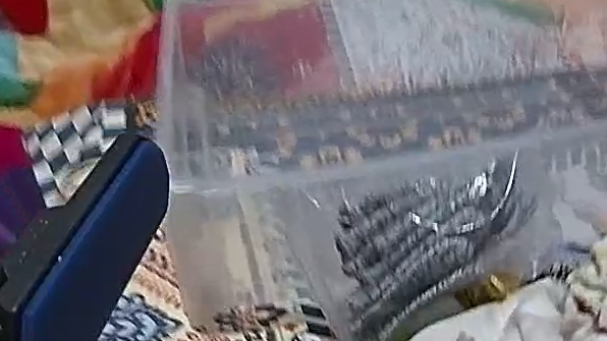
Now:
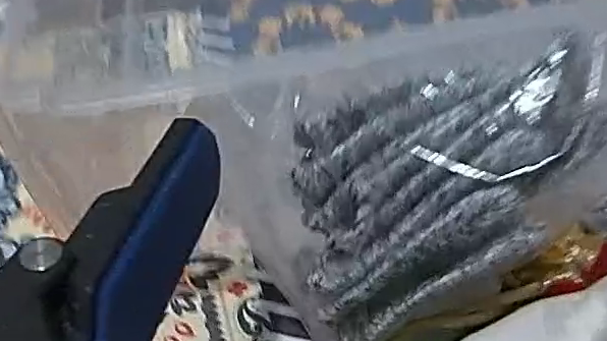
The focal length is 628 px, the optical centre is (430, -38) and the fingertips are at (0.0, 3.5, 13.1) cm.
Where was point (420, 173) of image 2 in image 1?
[414, 232]
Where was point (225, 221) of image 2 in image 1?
[281, 282]
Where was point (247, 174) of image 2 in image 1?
[307, 242]
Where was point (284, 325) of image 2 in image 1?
out of view
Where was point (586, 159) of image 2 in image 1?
[515, 230]
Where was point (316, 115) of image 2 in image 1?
[352, 202]
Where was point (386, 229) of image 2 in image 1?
[394, 266]
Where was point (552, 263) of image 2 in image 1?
[496, 294]
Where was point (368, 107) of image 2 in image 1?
[383, 198]
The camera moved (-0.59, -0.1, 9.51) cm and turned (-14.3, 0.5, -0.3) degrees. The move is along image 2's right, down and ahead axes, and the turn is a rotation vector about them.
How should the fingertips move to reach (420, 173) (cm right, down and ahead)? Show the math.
Match in image 1: (414, 232)
Lens distortion: too large to triangulate
Depth: about 11.4 cm
Right of the camera: about -0.2 cm
Down from the camera: about 4.0 cm
From the fingertips = (right, down, depth) - fingertips = (-0.2, 4.0, 11.4) - (0.0, 3.5, 13.1) = (-0.2, 0.5, -1.7) cm
Between the fingers? yes
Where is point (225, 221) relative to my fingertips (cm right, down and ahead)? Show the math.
Match in image 1: (281, 282)
Lens distortion: too large to triangulate
Depth: about 14.6 cm
Right of the camera: about -5.3 cm
Down from the camera: about 6.7 cm
From the fingertips = (right, down, depth) - fingertips = (-5.3, 6.7, 14.6) - (0.0, 3.5, 13.1) = (-5.3, 3.2, 1.5) cm
Between the fingers? no
